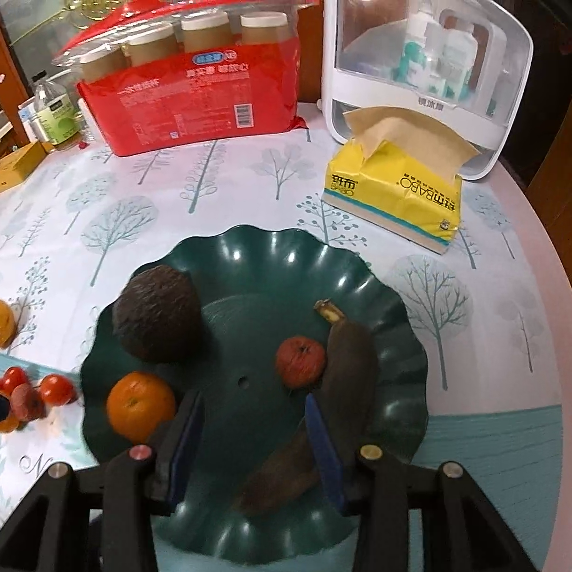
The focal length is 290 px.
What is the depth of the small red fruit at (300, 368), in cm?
17.3
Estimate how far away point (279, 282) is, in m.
0.216
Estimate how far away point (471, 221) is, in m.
0.246
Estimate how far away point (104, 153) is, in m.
0.363
